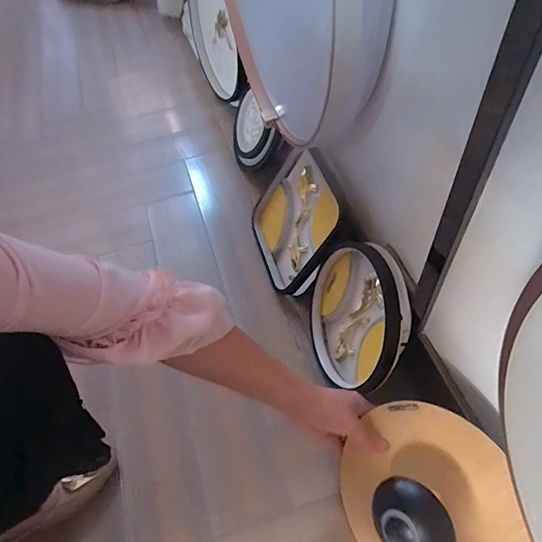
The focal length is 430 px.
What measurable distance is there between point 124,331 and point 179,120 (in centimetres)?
76.2

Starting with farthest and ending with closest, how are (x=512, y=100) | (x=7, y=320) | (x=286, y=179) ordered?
(x=286, y=179) > (x=512, y=100) > (x=7, y=320)

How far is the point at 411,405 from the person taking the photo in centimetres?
46.7

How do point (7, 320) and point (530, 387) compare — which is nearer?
point (7, 320)

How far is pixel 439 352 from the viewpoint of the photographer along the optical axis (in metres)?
0.522

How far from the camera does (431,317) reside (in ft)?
1.661

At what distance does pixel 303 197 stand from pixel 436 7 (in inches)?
13.21

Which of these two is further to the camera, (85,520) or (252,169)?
(252,169)

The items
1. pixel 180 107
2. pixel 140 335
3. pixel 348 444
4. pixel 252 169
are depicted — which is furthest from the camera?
pixel 180 107

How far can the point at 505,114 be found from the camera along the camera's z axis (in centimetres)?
29.9

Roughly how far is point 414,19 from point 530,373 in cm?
34.1

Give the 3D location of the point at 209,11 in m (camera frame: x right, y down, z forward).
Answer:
(-0.153, -0.639, 1.068)

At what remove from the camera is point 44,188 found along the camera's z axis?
2.814ft

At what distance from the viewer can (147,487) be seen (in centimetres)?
55.2

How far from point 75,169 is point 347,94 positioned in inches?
26.68

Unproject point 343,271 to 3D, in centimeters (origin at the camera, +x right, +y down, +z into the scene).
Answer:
(10.2, 0.1, 60.8)

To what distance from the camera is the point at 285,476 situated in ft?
1.809

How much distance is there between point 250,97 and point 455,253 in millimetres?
593

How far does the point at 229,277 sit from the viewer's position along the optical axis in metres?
0.865

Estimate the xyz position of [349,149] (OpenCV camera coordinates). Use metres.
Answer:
(0.099, -0.153, 0.549)

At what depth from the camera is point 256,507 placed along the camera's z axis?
21.39 inches

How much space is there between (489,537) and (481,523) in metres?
0.012

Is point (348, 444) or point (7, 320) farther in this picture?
point (348, 444)
